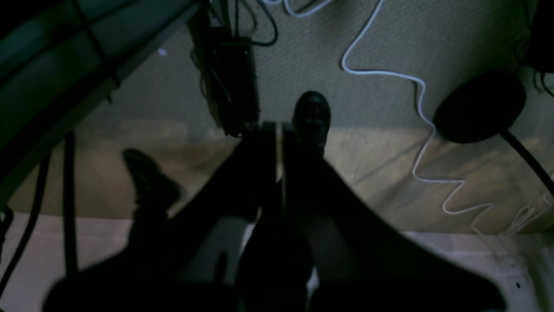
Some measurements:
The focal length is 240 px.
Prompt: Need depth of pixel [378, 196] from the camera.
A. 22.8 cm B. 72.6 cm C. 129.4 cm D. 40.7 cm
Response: B.

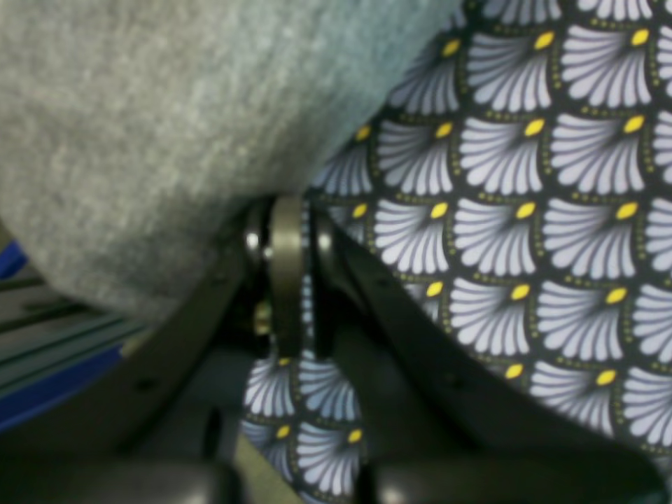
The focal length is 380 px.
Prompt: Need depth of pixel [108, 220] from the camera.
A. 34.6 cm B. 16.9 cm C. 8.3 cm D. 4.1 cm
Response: C.

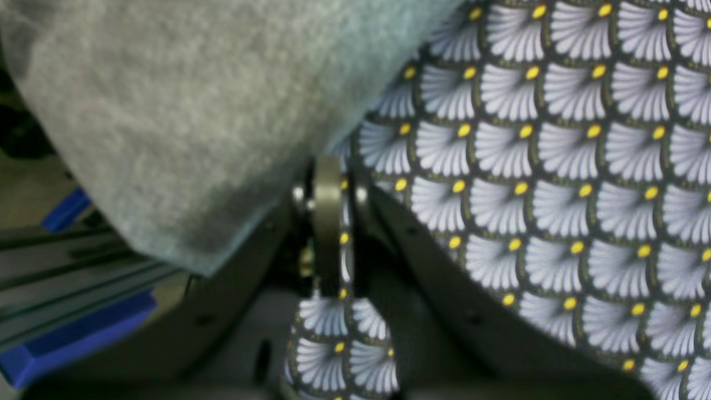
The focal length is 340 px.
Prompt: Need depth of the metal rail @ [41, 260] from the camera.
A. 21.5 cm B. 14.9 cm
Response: A.

